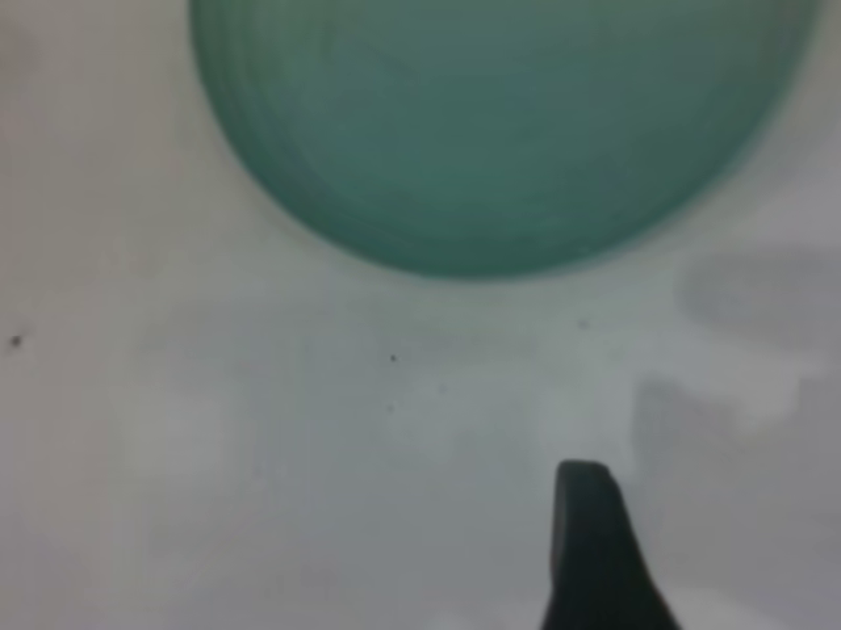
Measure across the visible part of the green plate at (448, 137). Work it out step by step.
True size ≈ 17.3 cm
Edges: (229, 137), (748, 137)
Size in the image = 748 - 229 = 519 px
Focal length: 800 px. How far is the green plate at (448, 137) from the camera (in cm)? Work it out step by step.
Depth = focal length * true size / size in the image = 800 * 17.3 / 519 = 26.7 cm
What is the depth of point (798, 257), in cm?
24.2
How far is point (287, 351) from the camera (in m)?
0.287
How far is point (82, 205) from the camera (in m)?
0.317
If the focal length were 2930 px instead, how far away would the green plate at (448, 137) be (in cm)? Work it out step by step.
Depth = focal length * true size / size in the image = 2930 * 17.3 / 519 = 97.7 cm
